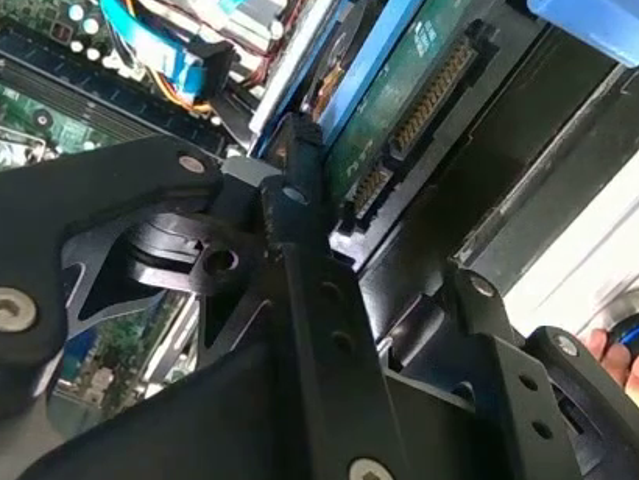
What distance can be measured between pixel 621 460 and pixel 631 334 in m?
0.365

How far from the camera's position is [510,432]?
0.082m

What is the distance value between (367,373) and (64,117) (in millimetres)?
326

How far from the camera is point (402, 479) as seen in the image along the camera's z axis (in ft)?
0.219

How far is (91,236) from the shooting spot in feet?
0.285

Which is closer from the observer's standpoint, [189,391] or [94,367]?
[189,391]

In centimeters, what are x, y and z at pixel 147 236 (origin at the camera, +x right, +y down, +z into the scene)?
(-2.9, -0.1, 10.4)

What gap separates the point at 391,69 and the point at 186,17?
0.550 feet

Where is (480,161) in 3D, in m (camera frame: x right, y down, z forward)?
(0.034, -0.017, 0.130)

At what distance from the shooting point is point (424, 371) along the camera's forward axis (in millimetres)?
117

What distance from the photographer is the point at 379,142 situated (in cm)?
13.4

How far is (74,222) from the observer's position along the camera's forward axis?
83 millimetres

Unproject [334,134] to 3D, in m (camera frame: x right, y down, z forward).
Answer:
(0.004, -0.027, 0.156)

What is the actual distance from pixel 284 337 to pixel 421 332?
0.047 meters

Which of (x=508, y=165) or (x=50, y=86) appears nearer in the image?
(x=508, y=165)

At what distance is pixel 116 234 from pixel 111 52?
10.23 inches

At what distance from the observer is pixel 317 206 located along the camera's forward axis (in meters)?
0.122

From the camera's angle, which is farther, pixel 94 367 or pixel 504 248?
pixel 94 367

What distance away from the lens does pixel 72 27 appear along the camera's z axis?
1.050 feet

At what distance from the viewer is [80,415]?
1.356 ft

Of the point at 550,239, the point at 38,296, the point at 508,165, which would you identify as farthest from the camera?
the point at 550,239

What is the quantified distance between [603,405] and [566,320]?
376mm

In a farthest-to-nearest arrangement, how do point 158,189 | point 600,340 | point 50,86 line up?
point 600,340 > point 50,86 > point 158,189
